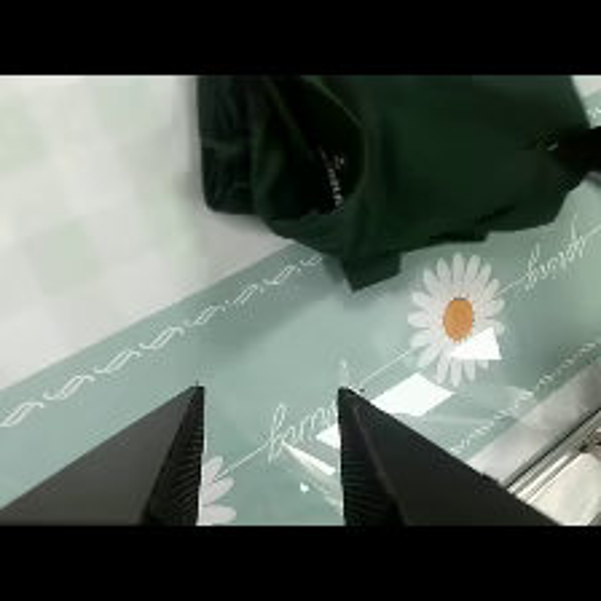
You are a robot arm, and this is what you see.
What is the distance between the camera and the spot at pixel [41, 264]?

~15.7 in

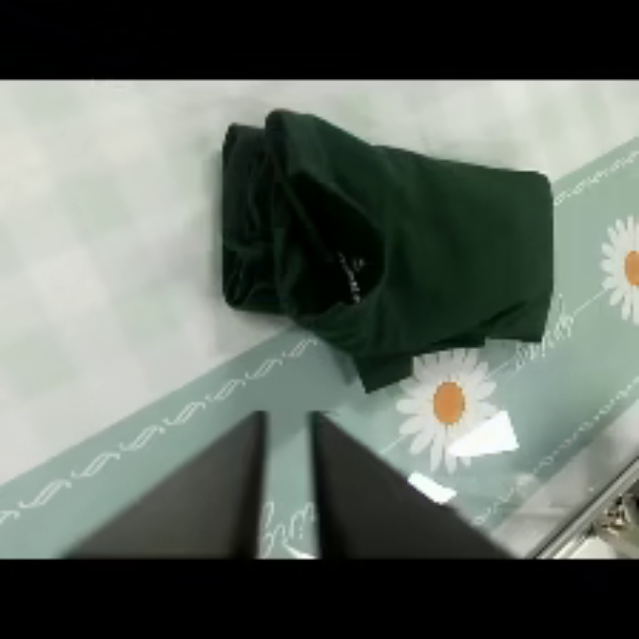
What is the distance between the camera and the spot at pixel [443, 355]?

~23.8 in

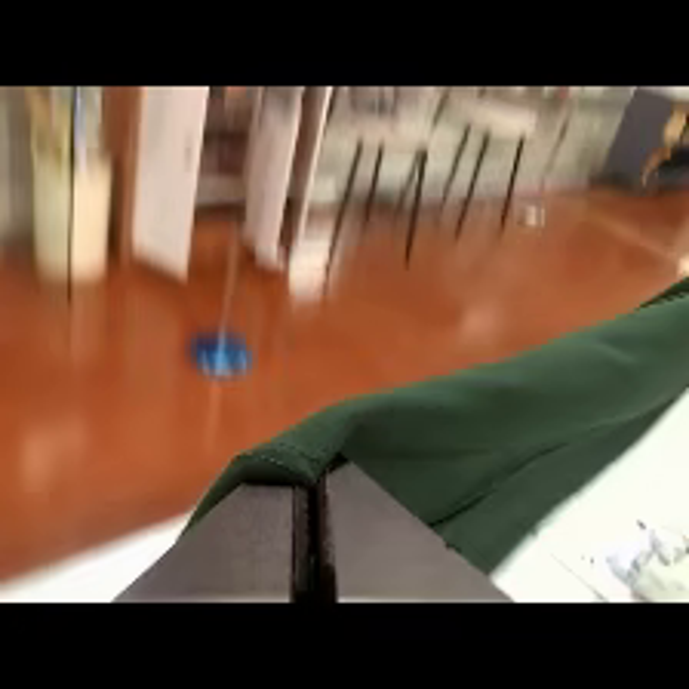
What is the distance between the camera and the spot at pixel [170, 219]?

~62.4 in

